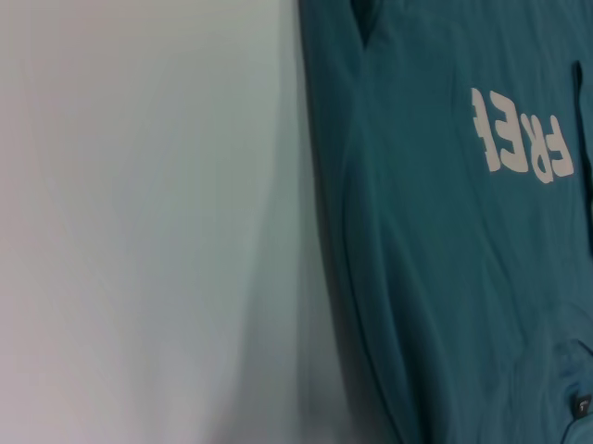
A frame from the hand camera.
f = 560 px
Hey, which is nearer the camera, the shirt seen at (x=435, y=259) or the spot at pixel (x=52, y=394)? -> spot at pixel (x=52, y=394)
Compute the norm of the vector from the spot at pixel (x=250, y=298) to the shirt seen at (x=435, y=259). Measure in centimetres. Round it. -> 11
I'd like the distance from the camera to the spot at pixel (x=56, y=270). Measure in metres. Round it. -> 0.15
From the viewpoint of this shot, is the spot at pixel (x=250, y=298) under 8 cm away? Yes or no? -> No
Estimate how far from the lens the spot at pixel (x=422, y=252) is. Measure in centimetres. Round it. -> 26
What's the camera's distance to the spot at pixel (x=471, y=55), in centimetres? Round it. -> 35
